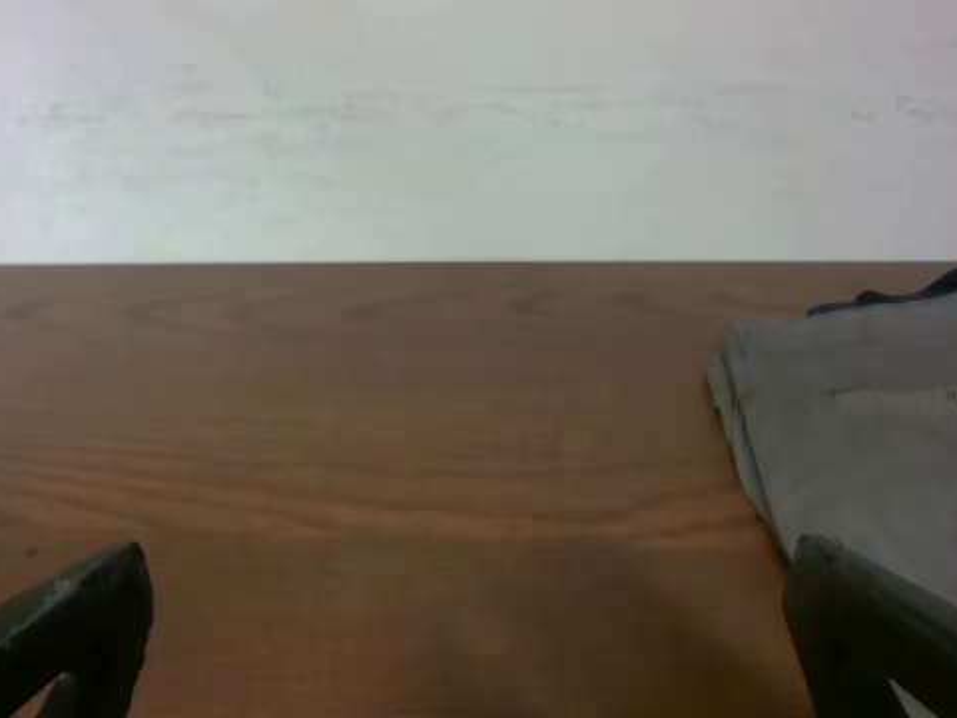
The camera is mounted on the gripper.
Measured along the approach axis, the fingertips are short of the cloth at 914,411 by 211 millimeters.
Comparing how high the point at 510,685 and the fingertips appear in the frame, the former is lower.
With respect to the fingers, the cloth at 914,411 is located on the right.
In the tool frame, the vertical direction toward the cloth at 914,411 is down.
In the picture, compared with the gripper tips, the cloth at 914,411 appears higher.
